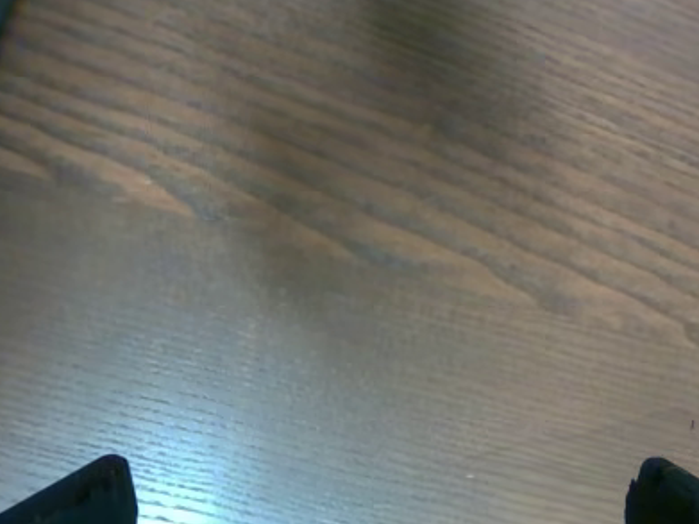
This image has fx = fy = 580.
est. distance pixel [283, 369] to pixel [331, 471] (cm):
5.0
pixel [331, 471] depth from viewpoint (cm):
25.2
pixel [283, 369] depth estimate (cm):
25.3
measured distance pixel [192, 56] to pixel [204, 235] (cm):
7.8
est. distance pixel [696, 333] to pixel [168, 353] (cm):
25.1
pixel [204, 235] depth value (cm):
25.4
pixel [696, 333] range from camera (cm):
27.8
